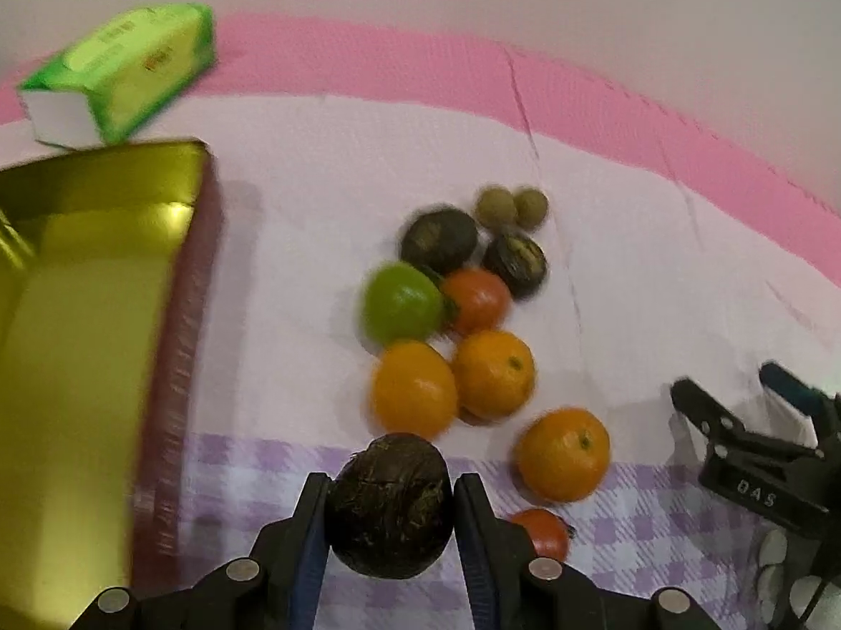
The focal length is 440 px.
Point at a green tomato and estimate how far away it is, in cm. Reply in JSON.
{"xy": [403, 303], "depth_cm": 17.9}
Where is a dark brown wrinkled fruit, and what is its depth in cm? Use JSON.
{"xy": [389, 503], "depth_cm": 10.5}
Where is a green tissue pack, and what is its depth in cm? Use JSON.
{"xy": [129, 71], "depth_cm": 20.0}
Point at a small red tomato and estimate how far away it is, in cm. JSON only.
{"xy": [542, 530], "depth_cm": 15.6}
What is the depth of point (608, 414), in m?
0.209
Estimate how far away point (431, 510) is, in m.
0.106
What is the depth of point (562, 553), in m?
0.156
